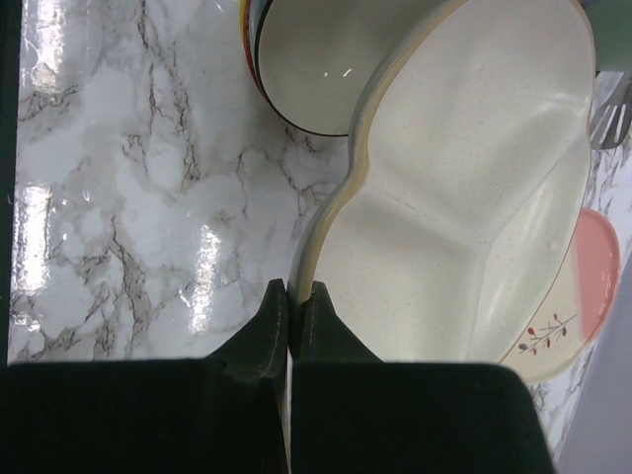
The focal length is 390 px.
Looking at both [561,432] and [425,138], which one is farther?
[561,432]

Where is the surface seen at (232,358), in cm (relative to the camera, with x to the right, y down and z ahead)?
(-1.7, 2.4, 7.8)

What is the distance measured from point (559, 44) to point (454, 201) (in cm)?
8.3

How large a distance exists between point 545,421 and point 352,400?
26.70 inches

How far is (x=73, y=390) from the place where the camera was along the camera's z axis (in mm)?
32

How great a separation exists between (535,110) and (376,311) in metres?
0.132

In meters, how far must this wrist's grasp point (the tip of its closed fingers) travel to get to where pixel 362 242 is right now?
0.031

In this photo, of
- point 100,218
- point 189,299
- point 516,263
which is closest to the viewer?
point 516,263

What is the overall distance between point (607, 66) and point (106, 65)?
442 millimetres

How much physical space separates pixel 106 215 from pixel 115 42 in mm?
119

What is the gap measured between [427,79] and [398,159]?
1.33 inches

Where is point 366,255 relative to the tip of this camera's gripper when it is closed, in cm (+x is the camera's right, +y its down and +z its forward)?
(2.6, -1.3, 1.0)

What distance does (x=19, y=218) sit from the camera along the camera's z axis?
26.3cm

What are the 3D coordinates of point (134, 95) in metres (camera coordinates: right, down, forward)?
(-0.130, -0.101, 0.271)

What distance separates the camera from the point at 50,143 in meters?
0.259

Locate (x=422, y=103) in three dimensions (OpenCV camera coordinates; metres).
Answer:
(0.044, -0.057, 0.163)

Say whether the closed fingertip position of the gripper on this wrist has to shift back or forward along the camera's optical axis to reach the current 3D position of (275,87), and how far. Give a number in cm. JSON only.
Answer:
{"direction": "forward", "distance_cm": 6.3}

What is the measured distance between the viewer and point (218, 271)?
0.324 metres

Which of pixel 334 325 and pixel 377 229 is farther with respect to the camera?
pixel 377 229

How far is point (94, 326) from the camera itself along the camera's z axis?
0.974ft

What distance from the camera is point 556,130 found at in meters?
0.202

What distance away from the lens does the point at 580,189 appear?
230 millimetres

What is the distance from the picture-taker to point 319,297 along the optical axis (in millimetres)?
123

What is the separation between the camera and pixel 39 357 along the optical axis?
0.287m

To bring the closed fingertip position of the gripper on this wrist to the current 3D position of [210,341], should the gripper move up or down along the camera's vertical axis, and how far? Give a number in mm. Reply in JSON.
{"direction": "down", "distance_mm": 69}

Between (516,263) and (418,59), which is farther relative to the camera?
(516,263)

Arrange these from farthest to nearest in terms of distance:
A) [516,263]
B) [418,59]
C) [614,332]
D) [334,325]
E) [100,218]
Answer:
[614,332] → [100,218] → [516,263] → [418,59] → [334,325]
